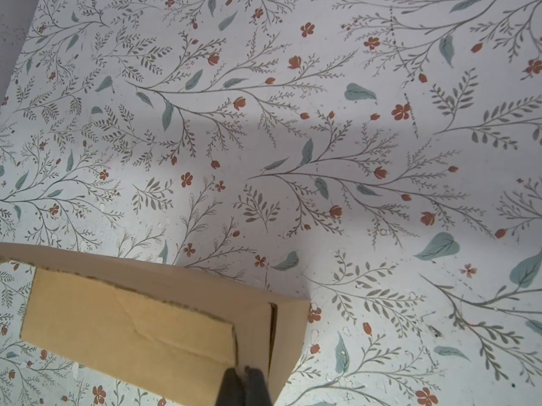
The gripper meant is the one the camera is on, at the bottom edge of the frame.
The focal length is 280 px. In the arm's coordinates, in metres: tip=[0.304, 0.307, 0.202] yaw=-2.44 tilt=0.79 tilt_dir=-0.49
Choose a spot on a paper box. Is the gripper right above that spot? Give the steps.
Paper box: at (140, 328)
Spot straight below the gripper: (314, 335)
Offset right in the image ≈ -0.070 m
Offset up in the image ≈ 0.013 m
Image right, in the arm's axes = (cos(yaw), sin(yaw)) = (cos(-2.44), sin(-2.44)) = (-0.764, -0.645)
Image up, in the arm's axes = (-sin(yaw), cos(yaw)) = (0.645, -0.764)
Move = offset right · image right + offset up · image up = -0.070 · (-0.764, -0.645) + 0.013 · (0.645, -0.764) = (0.062, 0.035) m
Target = tip + move = (0.304, 0.307) + (0.062, 0.035) = (0.366, 0.342) m
Length of the move = √(0.062² + 0.035²) = 0.071 m
Lined up (within 0.02 m)? 0.071 ≥ 0.02, so no
